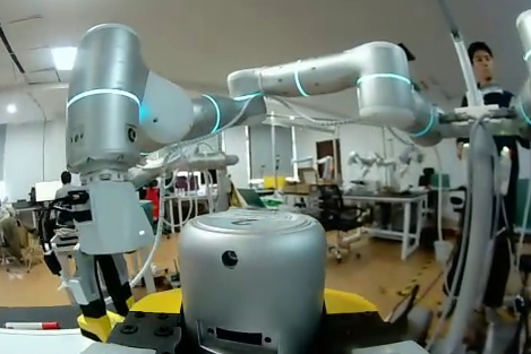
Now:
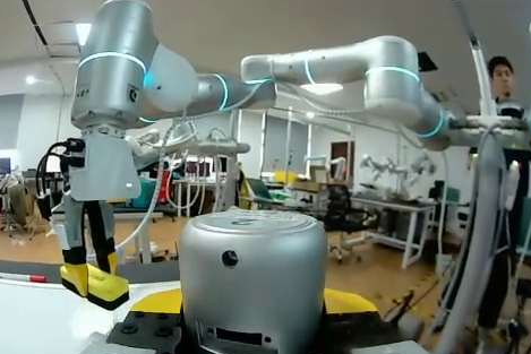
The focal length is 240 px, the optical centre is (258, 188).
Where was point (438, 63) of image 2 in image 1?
[416, 54]
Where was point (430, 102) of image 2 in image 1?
[421, 101]
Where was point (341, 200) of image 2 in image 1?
[332, 199]
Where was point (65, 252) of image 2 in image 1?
[83, 307]
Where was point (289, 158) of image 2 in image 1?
[276, 163]
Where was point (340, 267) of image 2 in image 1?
[339, 265]
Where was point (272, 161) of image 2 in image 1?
[259, 167]
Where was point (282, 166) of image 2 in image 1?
[270, 172]
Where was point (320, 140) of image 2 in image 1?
[305, 141]
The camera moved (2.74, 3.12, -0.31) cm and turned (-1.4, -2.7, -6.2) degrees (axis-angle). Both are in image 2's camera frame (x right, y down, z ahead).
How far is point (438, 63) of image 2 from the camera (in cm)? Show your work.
Same point in image 1: (416, 54)
Lens distortion: too large to triangulate
Depth by eye ≈ 213.2 cm
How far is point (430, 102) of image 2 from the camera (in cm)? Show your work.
Same point in image 1: (421, 101)
Lens distortion: too large to triangulate
Depth by eye ≈ 45.3 cm
